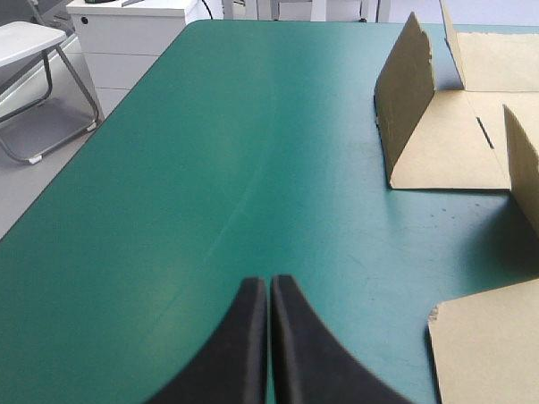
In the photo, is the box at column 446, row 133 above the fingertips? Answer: Yes
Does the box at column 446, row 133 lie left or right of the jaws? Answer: Right
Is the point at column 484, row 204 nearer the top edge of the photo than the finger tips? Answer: Yes
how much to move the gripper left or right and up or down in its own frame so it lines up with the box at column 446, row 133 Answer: Right by 19cm, then down by 4cm
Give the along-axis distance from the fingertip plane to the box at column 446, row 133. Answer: 36cm
